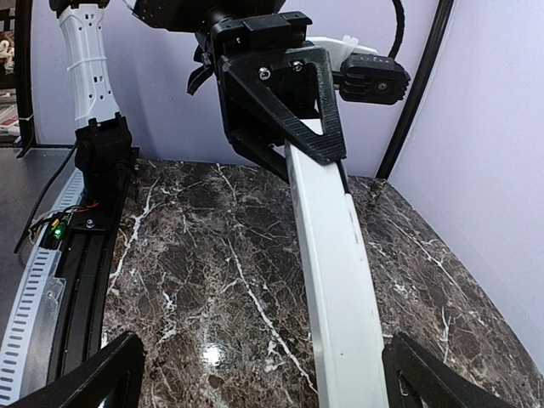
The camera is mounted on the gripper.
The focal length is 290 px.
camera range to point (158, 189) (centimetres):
53.7
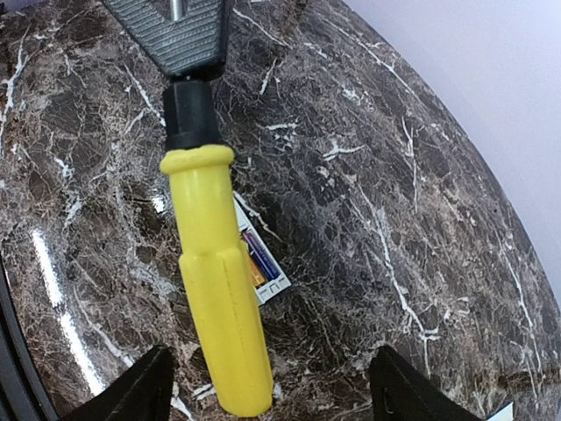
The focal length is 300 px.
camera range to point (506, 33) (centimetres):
36.1
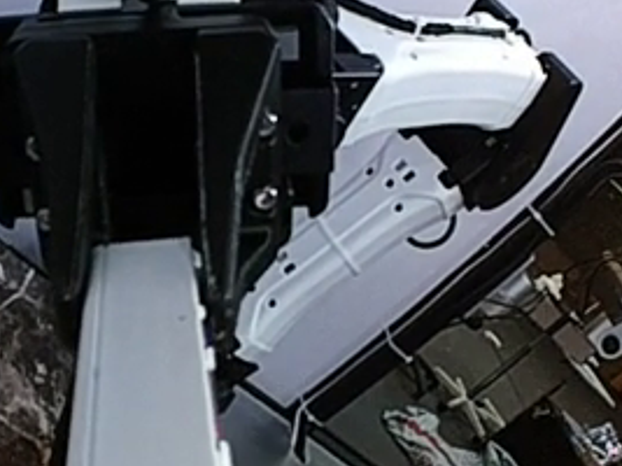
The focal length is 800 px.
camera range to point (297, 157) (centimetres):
22.2
